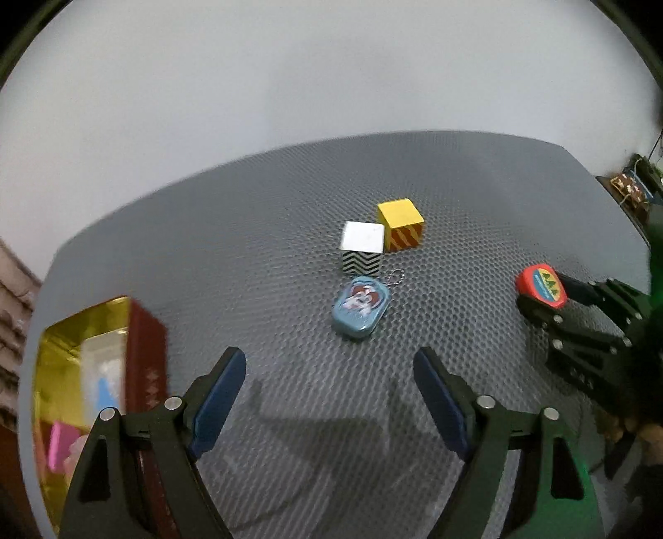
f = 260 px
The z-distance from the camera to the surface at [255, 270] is 0.205 meters.
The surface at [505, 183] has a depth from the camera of 0.248 meters.
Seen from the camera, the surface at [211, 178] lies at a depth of 0.303 meters.
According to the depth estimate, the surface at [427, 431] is 0.128 meters from the camera.
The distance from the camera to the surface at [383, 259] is 0.196 meters.
